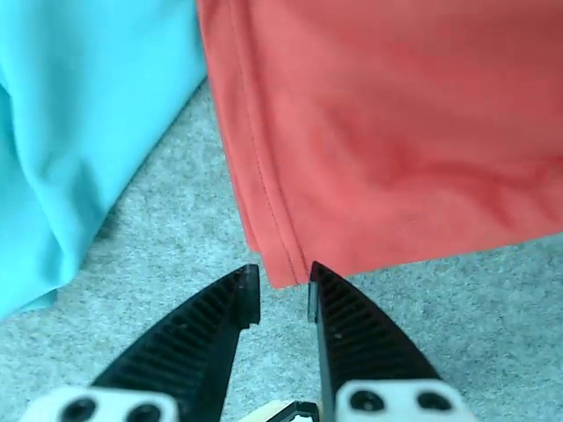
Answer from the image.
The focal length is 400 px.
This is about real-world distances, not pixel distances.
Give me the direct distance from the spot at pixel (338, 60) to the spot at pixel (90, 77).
8.8 centimetres
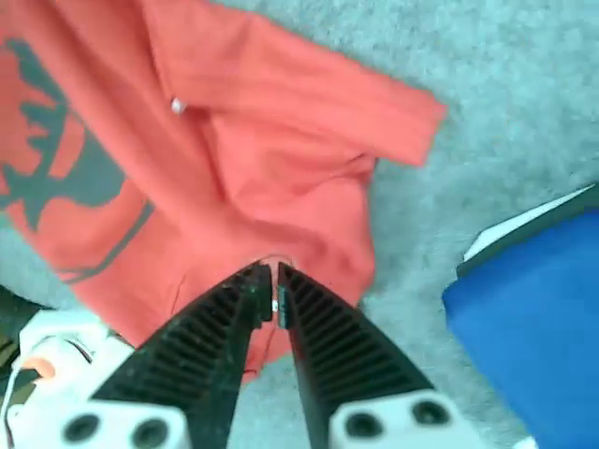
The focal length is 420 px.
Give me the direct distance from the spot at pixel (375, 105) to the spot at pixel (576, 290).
9.5 centimetres
